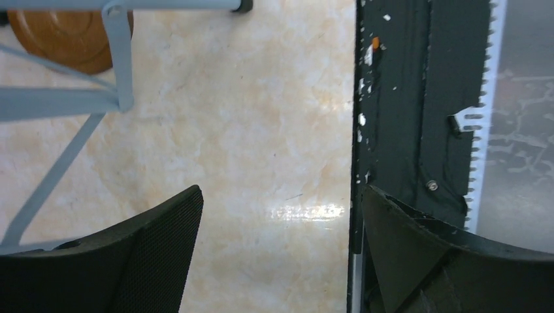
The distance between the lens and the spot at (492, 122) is 27 centimeters.
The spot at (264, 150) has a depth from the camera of 29 centimeters.
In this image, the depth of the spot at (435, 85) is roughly 26 centimeters.
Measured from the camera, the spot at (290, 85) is 27 centimeters away.
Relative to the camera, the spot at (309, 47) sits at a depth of 26 centimeters.
